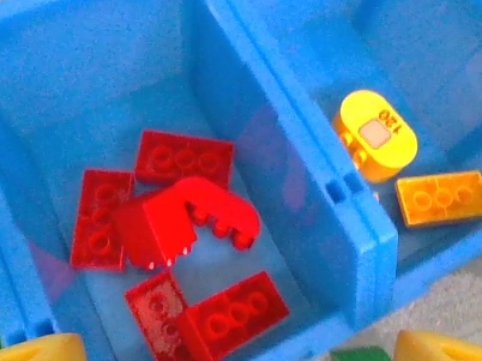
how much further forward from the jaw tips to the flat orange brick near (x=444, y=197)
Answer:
22.5 centimeters
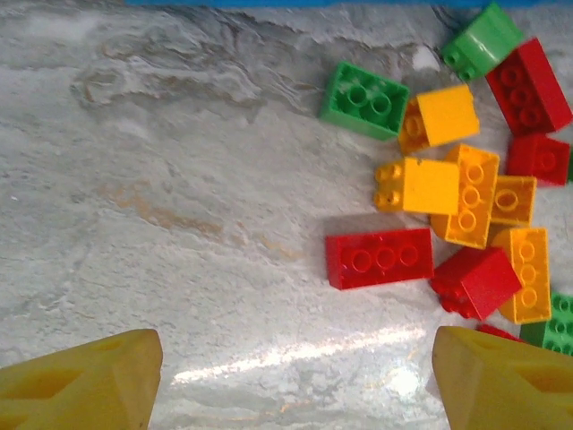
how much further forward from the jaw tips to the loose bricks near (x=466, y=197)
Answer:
14.9 centimeters
